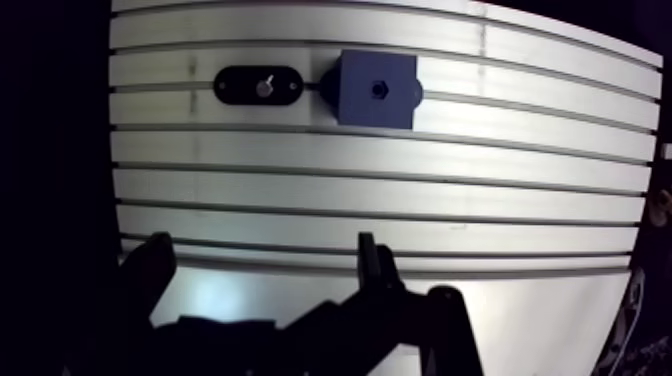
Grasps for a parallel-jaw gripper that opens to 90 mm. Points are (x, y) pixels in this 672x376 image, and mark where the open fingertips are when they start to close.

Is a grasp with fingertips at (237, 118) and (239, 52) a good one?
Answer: Yes

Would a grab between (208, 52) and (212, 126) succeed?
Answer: No

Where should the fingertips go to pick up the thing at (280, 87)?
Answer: [[258, 115], [259, 56]]

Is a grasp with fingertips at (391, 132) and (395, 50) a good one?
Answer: Yes

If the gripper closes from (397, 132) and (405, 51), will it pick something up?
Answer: Yes

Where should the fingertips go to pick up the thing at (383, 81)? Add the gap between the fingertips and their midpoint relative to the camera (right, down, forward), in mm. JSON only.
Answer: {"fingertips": [[391, 51], [391, 131]], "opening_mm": 86, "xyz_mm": [63, -112, 388]}

